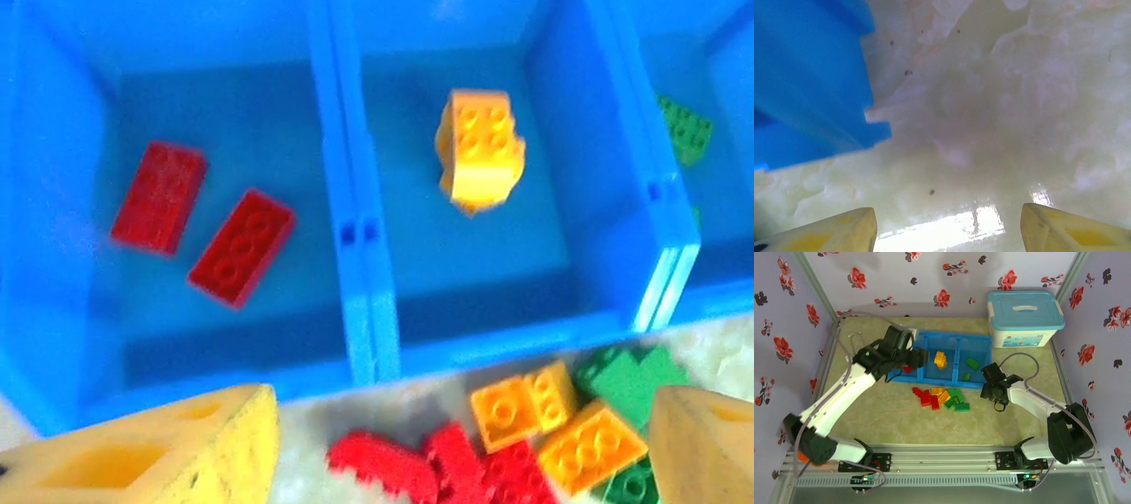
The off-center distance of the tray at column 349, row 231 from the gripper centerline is 5 centimeters left.
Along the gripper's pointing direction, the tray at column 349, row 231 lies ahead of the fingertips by 15 centimeters.
